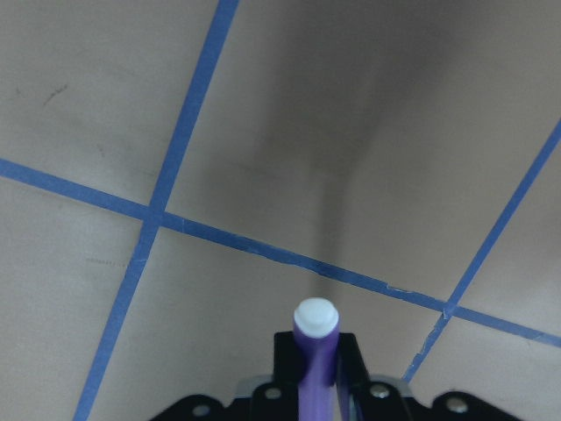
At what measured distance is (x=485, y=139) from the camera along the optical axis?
0.282 metres

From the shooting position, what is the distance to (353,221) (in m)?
0.286

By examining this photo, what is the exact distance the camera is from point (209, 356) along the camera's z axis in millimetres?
304

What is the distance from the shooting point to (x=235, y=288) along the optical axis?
28.8 centimetres

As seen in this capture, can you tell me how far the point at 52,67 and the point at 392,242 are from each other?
0.241 metres

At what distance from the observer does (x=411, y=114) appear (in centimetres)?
26.5

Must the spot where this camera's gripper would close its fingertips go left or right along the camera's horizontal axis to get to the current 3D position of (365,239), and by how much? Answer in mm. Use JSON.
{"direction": "right", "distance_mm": 47}

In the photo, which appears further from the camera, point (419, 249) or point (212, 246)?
point (419, 249)

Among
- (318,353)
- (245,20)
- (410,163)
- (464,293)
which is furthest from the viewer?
(464,293)

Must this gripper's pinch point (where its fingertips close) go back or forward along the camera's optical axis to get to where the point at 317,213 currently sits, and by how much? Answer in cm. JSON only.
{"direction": "forward", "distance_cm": 11.8}

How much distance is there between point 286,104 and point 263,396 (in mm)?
180

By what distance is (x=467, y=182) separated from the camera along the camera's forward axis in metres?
0.292

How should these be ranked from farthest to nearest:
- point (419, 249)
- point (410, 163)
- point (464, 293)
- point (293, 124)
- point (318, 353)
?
point (464, 293) → point (419, 249) → point (410, 163) → point (293, 124) → point (318, 353)

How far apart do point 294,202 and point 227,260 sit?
0.061 meters

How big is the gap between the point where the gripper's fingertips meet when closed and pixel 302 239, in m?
0.129

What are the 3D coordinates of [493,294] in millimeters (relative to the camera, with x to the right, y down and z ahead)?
(174, 68, 334)

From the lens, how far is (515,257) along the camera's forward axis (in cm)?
32.5

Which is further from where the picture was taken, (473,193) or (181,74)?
(473,193)

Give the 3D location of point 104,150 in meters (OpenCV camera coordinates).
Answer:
(-0.104, -0.036, 0.239)

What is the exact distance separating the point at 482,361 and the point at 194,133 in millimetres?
315

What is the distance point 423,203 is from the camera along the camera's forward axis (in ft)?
0.955

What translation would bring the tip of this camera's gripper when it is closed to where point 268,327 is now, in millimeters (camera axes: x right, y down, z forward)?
(-23, 29, 145)

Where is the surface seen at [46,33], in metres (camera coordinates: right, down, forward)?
(-0.124, -0.094, 0.212)

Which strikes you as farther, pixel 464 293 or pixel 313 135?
pixel 464 293

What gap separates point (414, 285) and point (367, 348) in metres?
0.065

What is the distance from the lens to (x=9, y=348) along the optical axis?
0.892 ft

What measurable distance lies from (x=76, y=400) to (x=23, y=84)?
0.221 m
